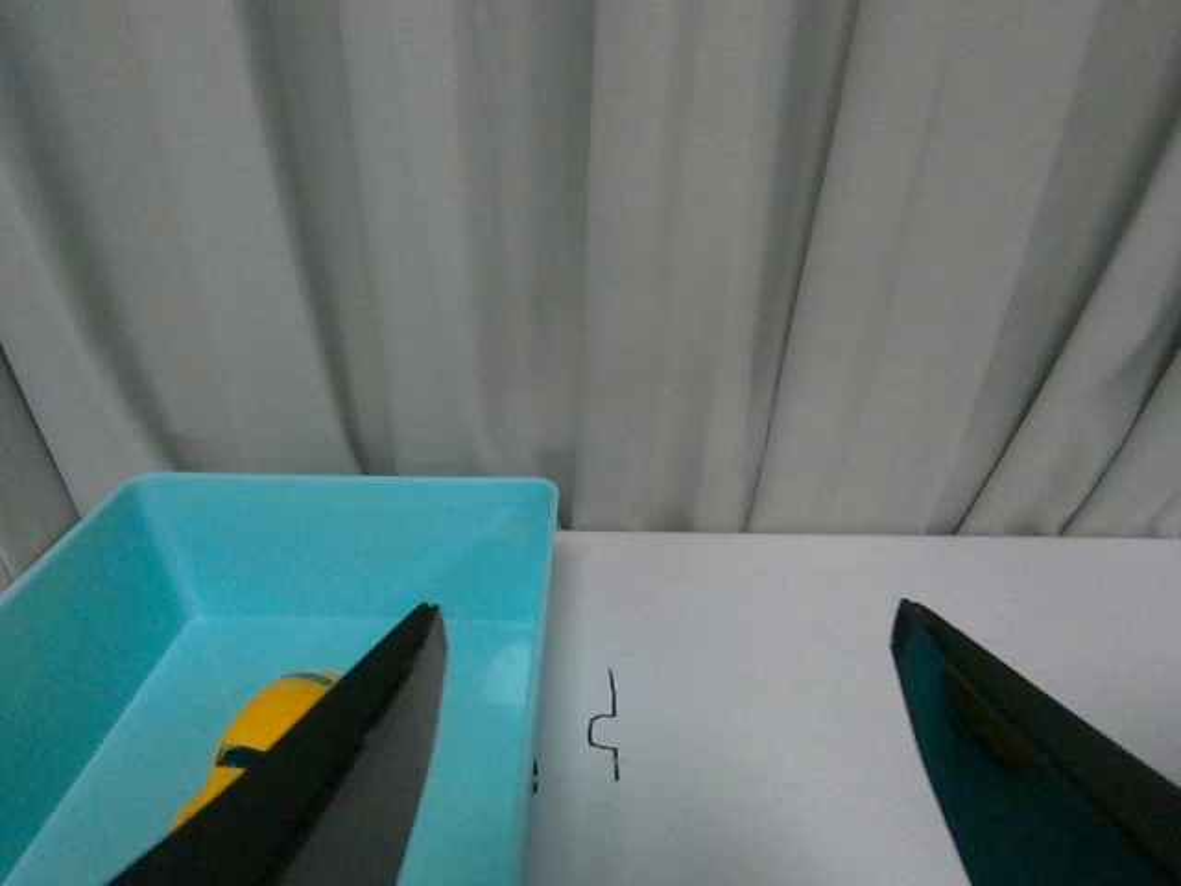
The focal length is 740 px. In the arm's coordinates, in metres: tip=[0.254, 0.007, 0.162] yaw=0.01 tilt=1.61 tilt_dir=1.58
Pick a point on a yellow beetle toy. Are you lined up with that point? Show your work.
Yellow beetle toy: pixel (261, 726)
Spot straight below the gripper: below the picture
Offset right in the picture ≈ -0.156 m
Offset up in the picture ≈ 0.163 m
Picture right, in the arm's axes = (cos(yaw), sin(yaw)) = (cos(0.01), sin(0.01)) = (1.000, 0.010)
Picture up, in the arm's axes = (-sin(yaw), cos(yaw)) = (-0.010, 1.000)
Move = offset right × picture right + offset up × picture up = -0.156 × (1.000, 0.010) + 0.163 × (-0.010, 1.000) = (-0.158, 0.161) m
Goal = tip + move = (0.254, 0.007) + (-0.158, 0.161) = (0.096, 0.168) m
Length of the move = √((-0.158)² + 0.161²) = 0.226 m
Lined up (within 0.02 m)? 0.226 ≥ 0.02, so no
